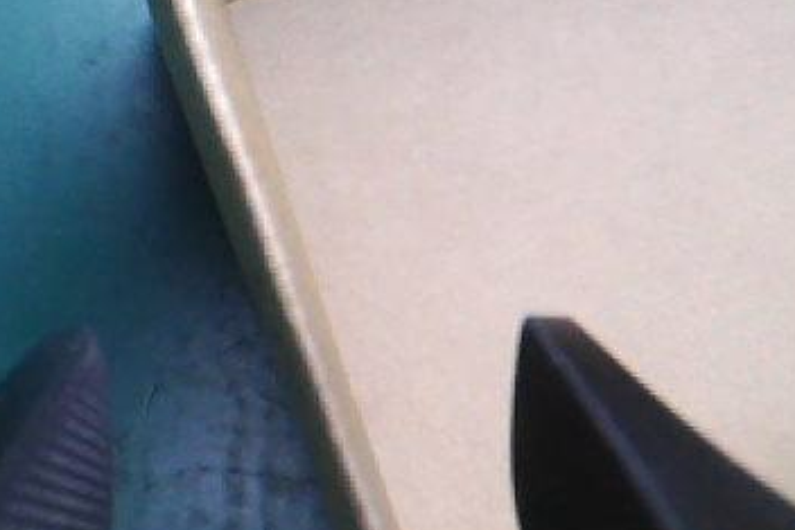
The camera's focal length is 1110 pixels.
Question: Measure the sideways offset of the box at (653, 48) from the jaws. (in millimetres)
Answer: Approximately 79 millimetres right.

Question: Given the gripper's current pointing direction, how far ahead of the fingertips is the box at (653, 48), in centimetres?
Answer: About 14.1 centimetres, forward only.

